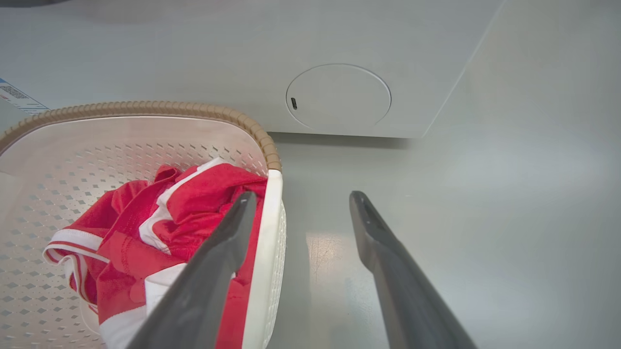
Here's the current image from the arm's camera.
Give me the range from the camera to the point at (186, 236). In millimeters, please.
219 millimetres.
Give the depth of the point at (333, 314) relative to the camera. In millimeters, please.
260 millimetres.
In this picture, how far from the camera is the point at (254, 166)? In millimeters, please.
221 millimetres.
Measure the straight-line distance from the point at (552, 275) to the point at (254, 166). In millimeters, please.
339 millimetres.
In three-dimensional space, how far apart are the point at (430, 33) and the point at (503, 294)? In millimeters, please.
268 millimetres.
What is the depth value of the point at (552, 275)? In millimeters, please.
251 millimetres.
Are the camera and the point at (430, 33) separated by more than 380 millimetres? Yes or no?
No.
